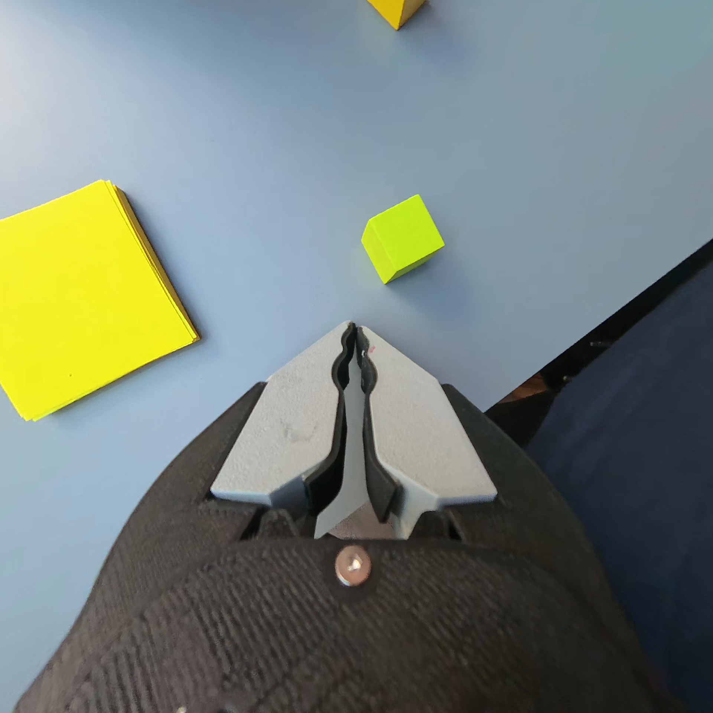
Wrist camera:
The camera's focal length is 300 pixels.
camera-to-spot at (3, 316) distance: 12.6cm
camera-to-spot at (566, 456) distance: 14.8cm
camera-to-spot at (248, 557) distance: 5.1cm
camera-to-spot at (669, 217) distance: 17.5cm
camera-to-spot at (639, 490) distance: 11.4cm
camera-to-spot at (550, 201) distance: 16.7cm
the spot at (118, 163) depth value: 14.0cm
